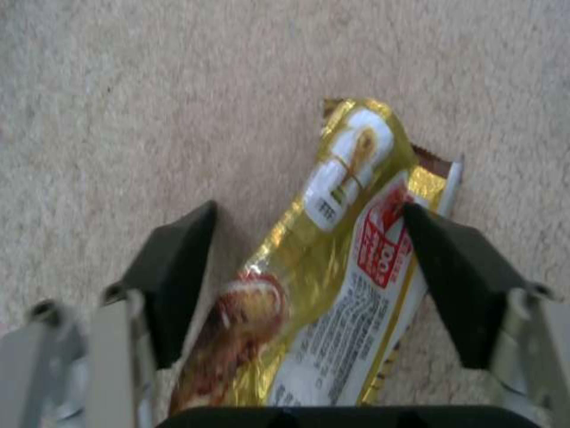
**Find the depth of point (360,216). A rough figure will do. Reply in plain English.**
Depth: 12 cm.

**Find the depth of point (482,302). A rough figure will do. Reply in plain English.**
Depth: 9 cm.

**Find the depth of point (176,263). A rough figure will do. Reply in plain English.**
Depth: 9 cm.

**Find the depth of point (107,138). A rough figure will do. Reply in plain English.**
Depth: 13 cm.

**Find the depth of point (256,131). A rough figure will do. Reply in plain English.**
Depth: 13 cm.

